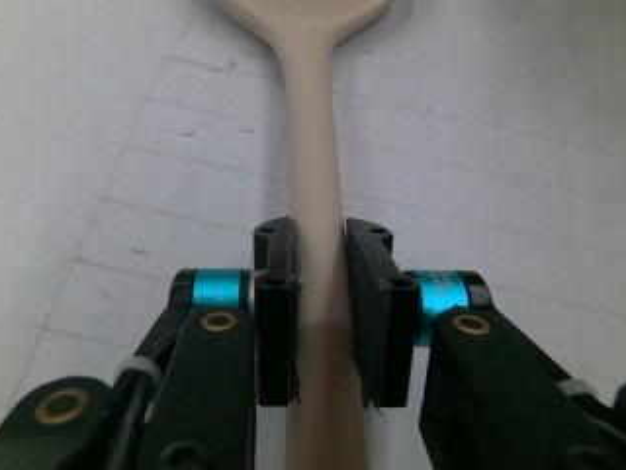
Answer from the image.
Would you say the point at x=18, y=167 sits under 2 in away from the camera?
no
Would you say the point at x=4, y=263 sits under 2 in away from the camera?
no
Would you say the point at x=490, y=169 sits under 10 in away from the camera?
yes
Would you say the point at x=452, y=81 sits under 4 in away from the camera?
no
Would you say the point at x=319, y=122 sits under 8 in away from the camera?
yes
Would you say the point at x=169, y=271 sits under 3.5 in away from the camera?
no
